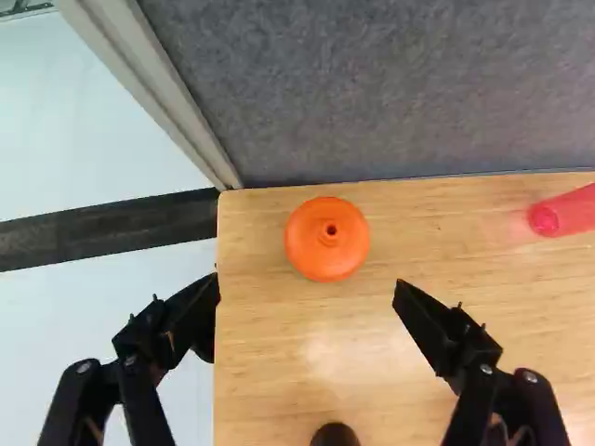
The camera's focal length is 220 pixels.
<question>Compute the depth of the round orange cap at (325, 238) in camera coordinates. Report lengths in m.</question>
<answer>Close to 0.156 m.</answer>
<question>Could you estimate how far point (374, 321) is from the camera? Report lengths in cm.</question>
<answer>Close to 34.6 cm.</answer>
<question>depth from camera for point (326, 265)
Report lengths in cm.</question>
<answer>It's roughly 16.5 cm from the lens.</answer>
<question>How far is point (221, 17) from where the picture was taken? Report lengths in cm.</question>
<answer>It's about 15.6 cm away.</answer>
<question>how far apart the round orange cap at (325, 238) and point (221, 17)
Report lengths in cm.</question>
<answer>My estimate is 17.4 cm.</answer>
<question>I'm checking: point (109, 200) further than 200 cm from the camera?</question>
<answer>no</answer>
